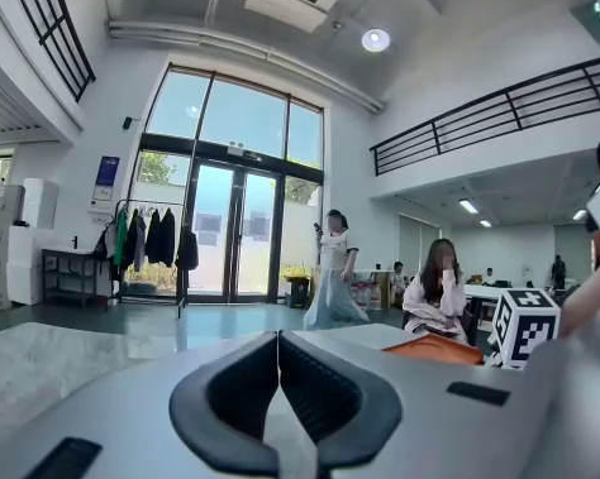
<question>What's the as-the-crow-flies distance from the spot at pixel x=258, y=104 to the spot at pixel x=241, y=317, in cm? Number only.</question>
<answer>384.4</answer>
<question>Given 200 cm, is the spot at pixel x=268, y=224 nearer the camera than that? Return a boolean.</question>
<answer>False</answer>
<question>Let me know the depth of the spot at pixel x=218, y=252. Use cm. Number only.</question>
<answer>284.2</answer>
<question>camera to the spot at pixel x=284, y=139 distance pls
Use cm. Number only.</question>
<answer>346.0</answer>
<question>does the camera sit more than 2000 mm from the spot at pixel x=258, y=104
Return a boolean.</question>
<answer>True</answer>
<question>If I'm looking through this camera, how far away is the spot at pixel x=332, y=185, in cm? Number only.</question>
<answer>367.2</answer>
